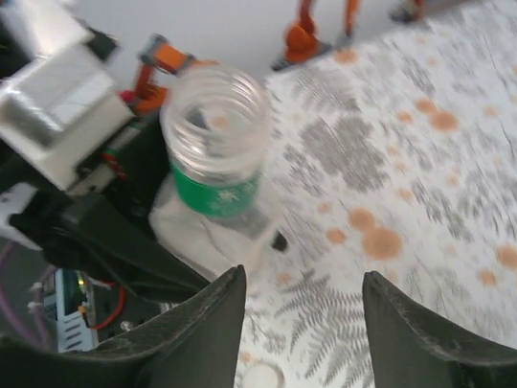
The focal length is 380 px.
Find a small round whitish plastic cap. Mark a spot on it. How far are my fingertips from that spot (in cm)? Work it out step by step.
Where the fingertips would meet: at (303, 277), depth ≈ 14.9 cm
Small round whitish plastic cap: at (262, 378), depth ≈ 38.2 cm
Forward = object depth - fingertip depth = 38.2 - 14.9 = 23.3 cm
Right of the fingertips ≈ -4.5 cm
Down from the fingertips ≈ 13.4 cm
Total distance = √(forward² + right² + down²) = √(23.3² + (-4.5)² + 13.4²) = 27.3 cm
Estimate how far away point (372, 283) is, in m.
0.129
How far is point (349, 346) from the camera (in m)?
0.390
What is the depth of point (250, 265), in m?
0.225
